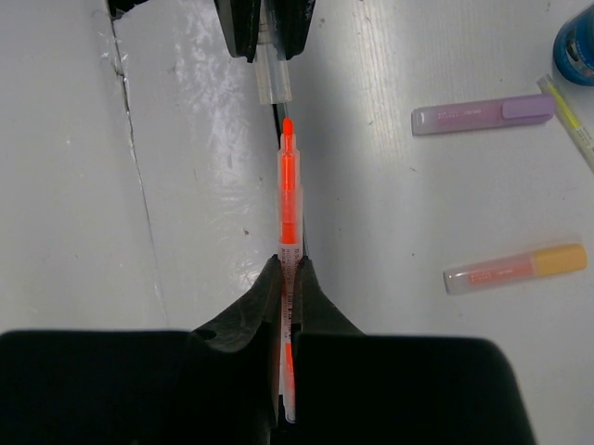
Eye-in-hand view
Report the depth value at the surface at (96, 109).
Approximately 14.5 inches
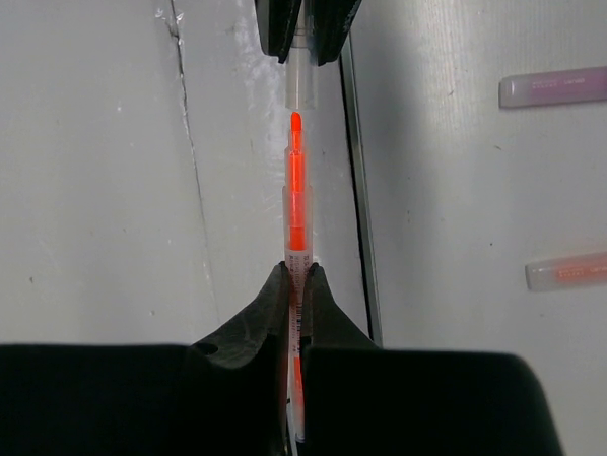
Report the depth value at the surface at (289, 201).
Approximately 5.1 inches
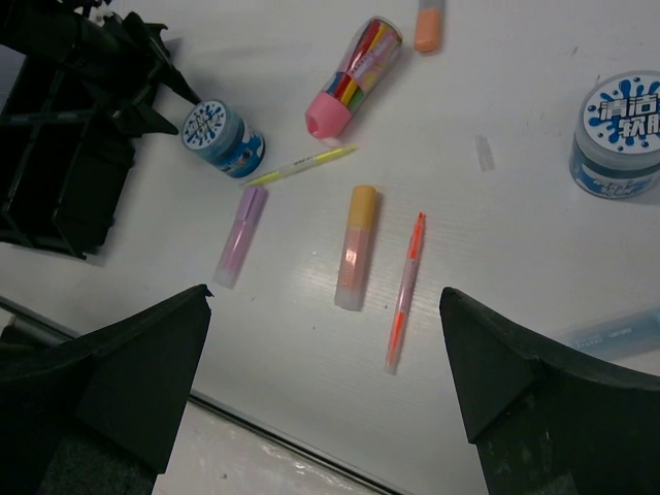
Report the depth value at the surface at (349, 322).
Approximately 14.8 inches
